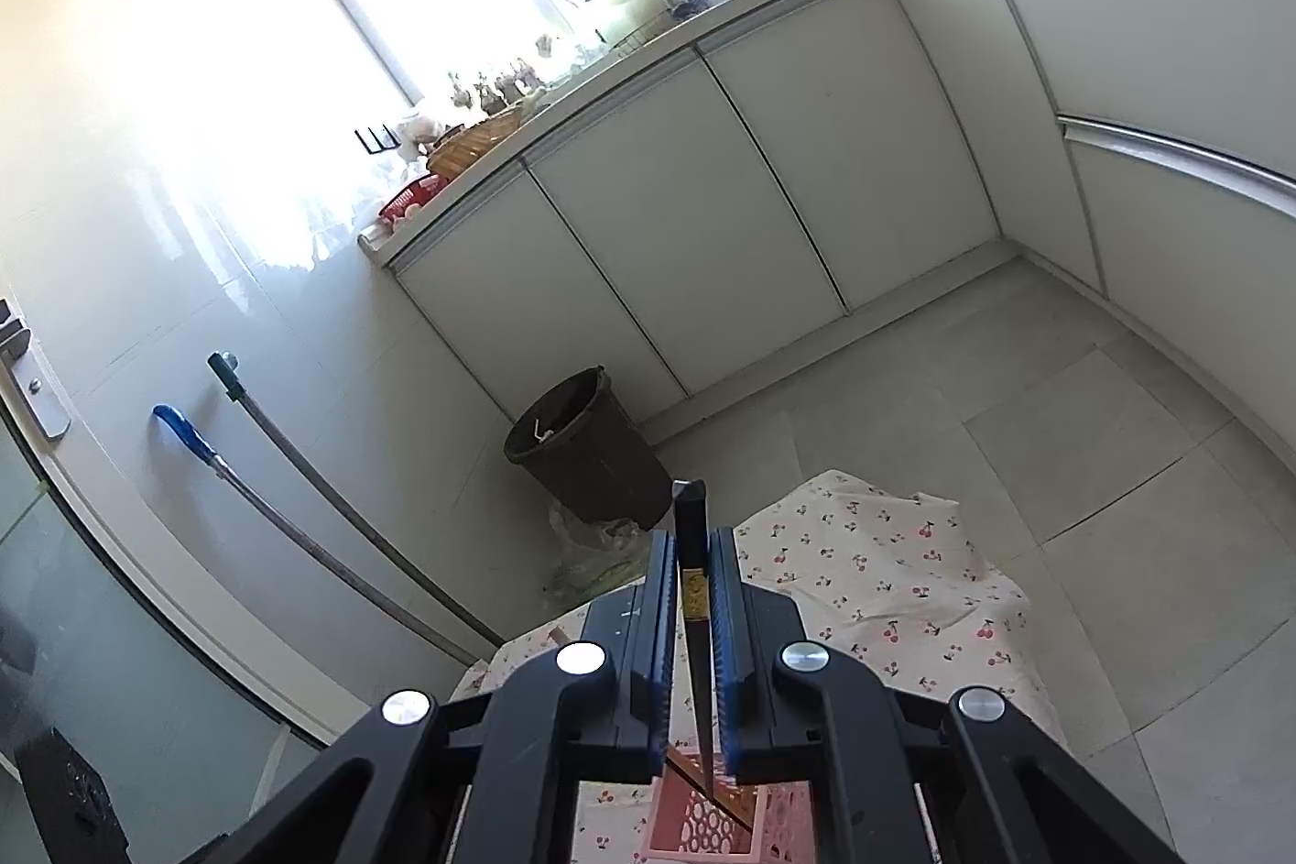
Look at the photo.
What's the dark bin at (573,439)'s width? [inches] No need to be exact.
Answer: 8
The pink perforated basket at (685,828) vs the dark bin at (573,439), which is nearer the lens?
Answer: pink perforated basket
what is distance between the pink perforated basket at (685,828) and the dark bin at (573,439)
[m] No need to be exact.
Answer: 0.77
